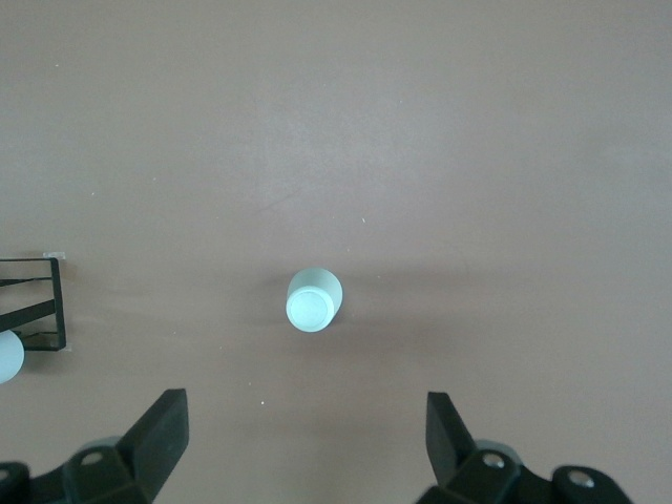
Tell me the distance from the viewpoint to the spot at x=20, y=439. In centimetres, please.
60.0
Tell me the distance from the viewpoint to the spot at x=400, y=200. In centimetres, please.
54.5
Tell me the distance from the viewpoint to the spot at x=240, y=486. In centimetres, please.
60.4
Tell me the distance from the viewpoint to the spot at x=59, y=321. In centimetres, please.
57.2
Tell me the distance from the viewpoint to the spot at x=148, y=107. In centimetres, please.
53.7
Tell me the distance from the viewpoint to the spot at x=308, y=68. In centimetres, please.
52.6
